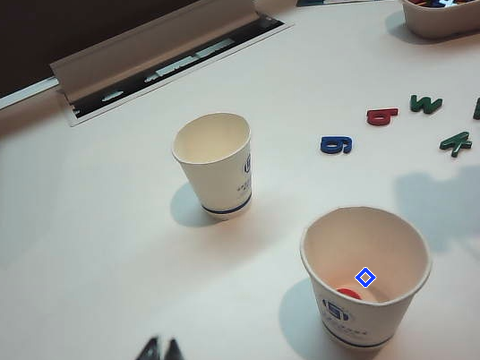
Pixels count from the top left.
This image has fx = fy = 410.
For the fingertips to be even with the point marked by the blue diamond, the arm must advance 17.3 centimeters.
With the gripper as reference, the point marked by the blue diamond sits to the right.
